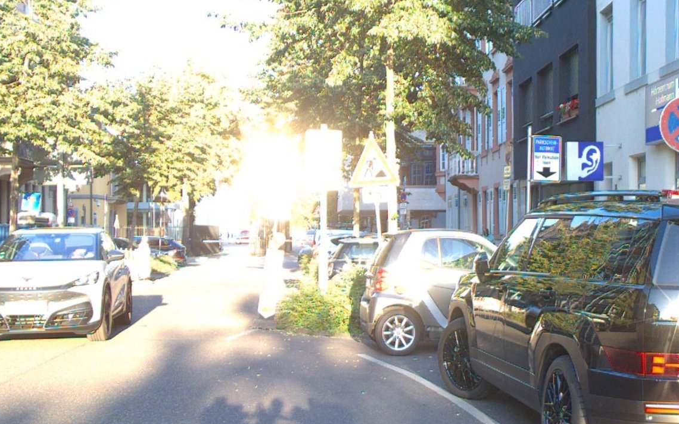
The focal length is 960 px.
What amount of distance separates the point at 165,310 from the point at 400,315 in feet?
28.9

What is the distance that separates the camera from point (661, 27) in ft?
59.7

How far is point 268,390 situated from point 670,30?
12239 mm

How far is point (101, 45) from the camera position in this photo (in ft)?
84.4

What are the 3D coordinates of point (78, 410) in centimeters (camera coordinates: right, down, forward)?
(-217, 158, 814)

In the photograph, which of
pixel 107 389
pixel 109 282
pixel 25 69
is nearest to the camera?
pixel 107 389

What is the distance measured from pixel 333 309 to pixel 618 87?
9.47 metres

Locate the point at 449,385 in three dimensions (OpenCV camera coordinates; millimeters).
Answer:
(1110, 1660, 9570)

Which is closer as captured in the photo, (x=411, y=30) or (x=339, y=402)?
(x=339, y=402)

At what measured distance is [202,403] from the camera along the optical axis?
27.9 ft

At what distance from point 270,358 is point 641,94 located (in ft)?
36.3

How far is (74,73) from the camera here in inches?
998

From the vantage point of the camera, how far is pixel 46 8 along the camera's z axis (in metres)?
26.0

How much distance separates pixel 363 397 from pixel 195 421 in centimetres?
175

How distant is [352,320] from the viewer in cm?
1488

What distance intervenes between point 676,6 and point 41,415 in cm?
1430

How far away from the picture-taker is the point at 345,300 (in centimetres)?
1510

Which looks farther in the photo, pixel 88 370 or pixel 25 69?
pixel 25 69

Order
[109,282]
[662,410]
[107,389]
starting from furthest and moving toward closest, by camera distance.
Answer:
[109,282] → [107,389] → [662,410]

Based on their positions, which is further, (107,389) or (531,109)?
(531,109)

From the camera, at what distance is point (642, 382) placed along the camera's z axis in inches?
207

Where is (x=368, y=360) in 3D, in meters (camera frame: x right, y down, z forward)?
(0.36, 1.71, 11.61)

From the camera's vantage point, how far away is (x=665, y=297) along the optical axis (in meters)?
5.21
